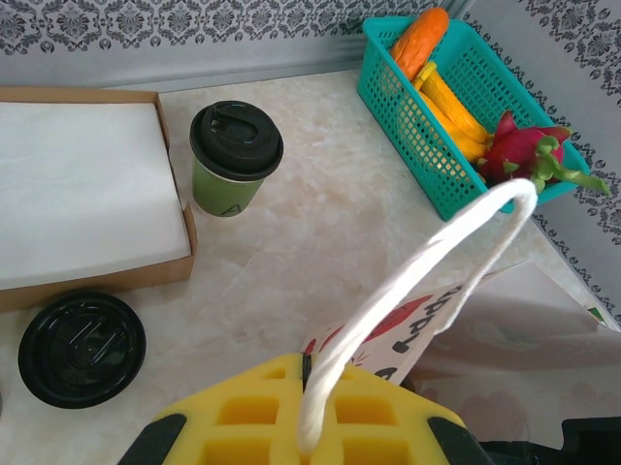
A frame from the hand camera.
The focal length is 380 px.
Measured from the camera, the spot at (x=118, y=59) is 47.3 cm away.
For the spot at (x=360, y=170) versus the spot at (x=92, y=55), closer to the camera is the spot at (x=92, y=55).
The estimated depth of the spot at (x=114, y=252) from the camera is 34.0 cm.
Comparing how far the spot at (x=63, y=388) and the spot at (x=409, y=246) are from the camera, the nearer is the spot at (x=63, y=388).
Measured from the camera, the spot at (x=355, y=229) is 50.2 cm away.
